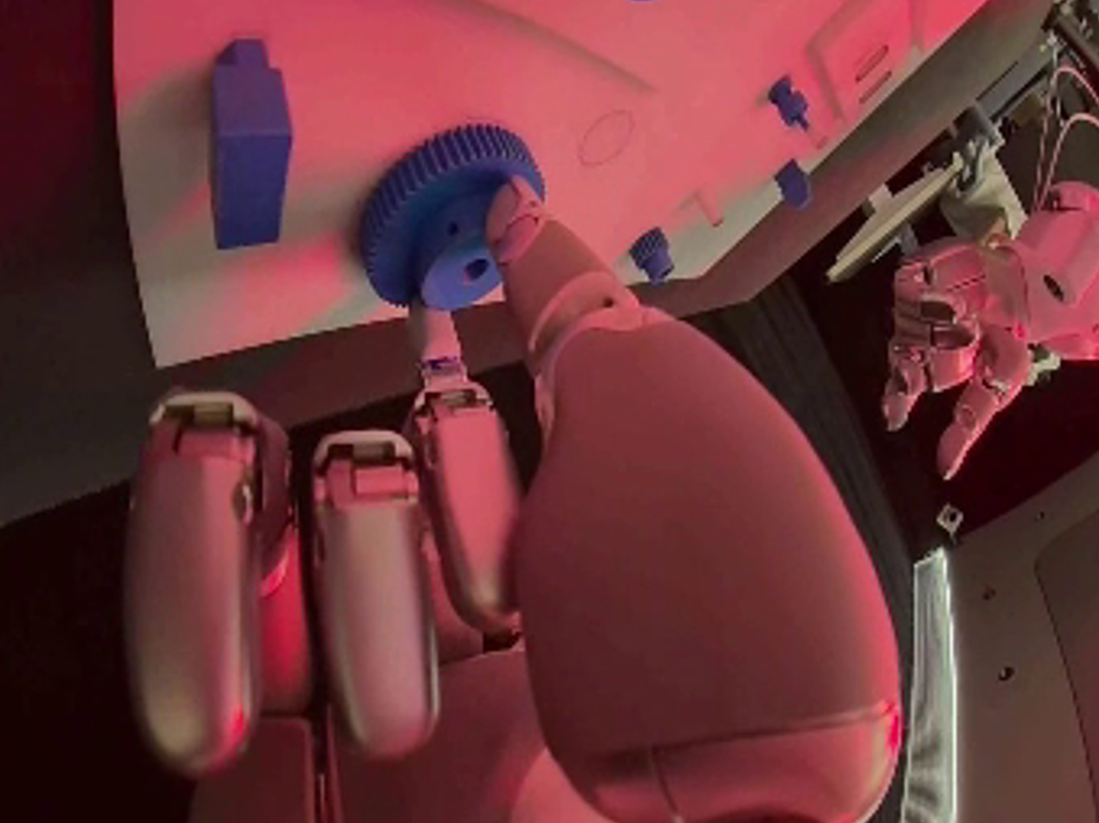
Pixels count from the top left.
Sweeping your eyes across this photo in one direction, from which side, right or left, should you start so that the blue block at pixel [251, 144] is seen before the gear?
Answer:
left
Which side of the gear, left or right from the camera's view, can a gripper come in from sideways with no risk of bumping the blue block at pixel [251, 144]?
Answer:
right
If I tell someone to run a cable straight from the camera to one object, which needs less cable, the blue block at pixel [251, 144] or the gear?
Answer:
the blue block
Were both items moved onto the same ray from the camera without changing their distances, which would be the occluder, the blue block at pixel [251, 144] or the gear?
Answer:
the blue block
